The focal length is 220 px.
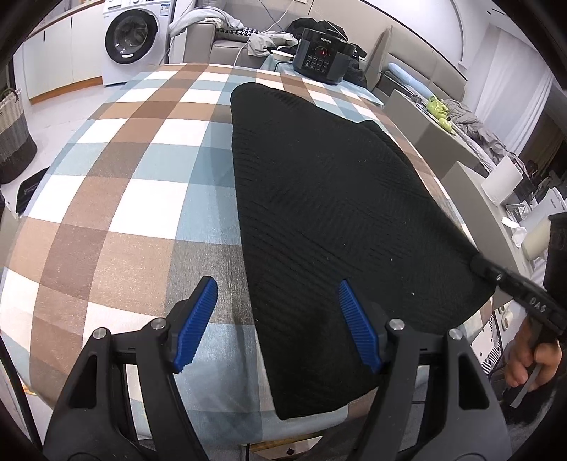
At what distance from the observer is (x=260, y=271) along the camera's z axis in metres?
0.14

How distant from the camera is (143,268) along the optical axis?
0.475 feet

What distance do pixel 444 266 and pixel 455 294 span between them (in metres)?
0.03

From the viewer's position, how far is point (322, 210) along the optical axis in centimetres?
18.5

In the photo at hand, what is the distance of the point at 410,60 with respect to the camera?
1.90 meters

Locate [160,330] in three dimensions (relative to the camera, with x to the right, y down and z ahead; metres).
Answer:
(-0.045, 0.038, 0.066)

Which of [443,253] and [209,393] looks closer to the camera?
[209,393]

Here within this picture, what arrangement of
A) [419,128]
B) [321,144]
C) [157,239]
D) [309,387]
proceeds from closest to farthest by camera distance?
[309,387]
[157,239]
[321,144]
[419,128]

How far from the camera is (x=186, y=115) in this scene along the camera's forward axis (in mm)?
273

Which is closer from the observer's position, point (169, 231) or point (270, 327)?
point (270, 327)

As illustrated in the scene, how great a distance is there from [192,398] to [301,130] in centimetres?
28.4

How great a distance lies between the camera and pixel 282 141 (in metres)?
0.22

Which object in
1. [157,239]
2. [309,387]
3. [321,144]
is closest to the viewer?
[309,387]

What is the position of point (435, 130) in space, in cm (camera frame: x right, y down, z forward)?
(63.9, -41.2, 68.2)

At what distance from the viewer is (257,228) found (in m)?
0.16

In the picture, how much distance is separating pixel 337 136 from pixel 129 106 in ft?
1.12

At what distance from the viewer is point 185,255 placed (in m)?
0.16

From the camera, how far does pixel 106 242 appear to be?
5.64 inches

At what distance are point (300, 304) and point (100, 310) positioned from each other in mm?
150

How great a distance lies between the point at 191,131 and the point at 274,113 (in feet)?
0.37

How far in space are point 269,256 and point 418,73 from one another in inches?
136.79

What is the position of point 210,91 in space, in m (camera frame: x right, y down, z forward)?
(-0.137, -0.265, 0.339)

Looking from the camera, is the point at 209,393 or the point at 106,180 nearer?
the point at 209,393
